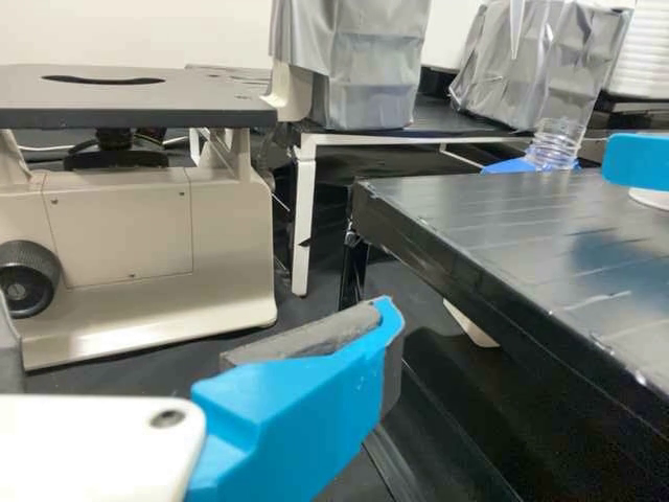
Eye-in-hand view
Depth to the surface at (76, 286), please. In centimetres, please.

That's 32.6 centimetres.

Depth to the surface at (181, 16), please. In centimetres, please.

That's 79.5 centimetres.

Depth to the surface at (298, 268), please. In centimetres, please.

That's 42.5 centimetres.

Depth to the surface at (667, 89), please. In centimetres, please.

That's 47.4 centimetres.

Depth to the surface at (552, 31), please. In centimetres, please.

That's 41.1 centimetres.

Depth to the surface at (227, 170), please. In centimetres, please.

That's 35.7 centimetres.

